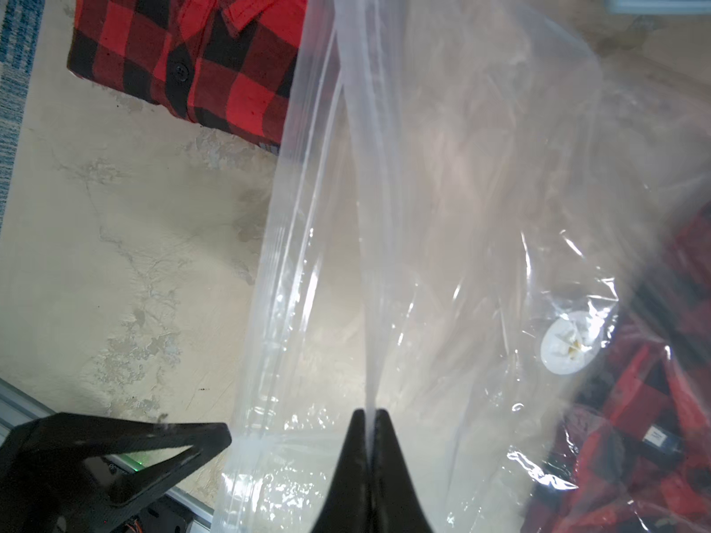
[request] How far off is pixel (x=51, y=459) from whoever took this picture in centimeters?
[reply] 13.6
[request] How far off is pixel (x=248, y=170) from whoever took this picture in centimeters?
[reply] 31.4
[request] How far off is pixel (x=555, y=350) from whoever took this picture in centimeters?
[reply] 24.6
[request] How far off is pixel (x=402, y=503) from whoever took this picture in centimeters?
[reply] 6.2
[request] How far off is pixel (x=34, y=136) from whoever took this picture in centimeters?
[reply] 37.6
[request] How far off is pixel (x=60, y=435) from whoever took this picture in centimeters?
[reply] 13.9
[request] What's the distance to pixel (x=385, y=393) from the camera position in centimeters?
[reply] 29.4
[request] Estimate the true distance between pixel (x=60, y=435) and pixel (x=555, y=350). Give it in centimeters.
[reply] 31.8
